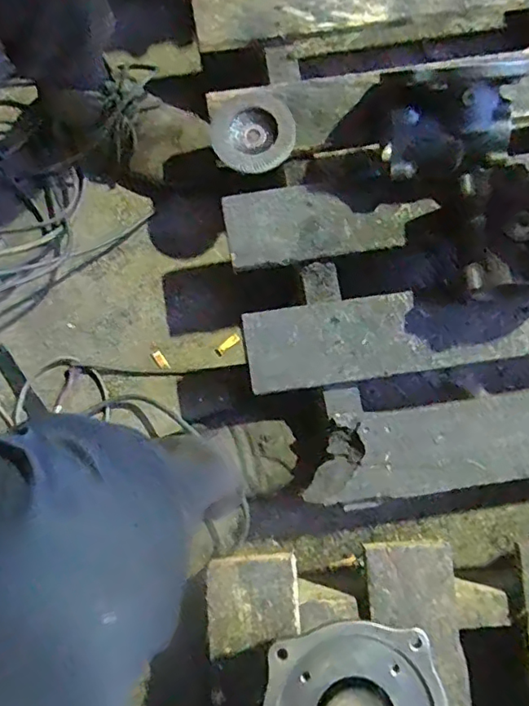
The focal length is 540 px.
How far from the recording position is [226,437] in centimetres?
65.1

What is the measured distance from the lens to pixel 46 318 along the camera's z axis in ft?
2.415

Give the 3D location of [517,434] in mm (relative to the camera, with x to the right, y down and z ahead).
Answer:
(269, 86, 574)

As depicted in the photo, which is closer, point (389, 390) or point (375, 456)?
point (375, 456)

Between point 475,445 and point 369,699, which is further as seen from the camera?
point 475,445

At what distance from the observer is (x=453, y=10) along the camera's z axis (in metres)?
0.638

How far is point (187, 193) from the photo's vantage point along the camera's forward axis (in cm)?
73.1

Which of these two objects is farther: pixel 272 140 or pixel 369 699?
pixel 272 140

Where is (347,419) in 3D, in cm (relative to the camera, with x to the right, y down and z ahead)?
(8.9, 7.1, 58.0)

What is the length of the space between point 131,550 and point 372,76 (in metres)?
0.589

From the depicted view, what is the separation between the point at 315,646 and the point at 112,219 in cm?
56.9

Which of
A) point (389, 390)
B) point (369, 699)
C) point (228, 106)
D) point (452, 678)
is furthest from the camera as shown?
point (389, 390)

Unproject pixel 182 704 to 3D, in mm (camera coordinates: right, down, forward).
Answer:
(-77, 329, 532)

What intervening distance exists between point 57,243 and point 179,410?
0.908ft

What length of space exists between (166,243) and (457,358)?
0.408 m

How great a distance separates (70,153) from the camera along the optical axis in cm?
72.0

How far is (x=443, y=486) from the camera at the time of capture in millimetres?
570

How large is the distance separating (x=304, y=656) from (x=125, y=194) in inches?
23.26

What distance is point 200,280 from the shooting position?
2.387ft

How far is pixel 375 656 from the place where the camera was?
48.0cm

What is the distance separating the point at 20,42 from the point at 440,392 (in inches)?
30.16

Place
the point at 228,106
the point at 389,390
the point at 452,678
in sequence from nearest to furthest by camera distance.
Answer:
the point at 452,678
the point at 228,106
the point at 389,390

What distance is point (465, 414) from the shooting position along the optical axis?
0.578 meters
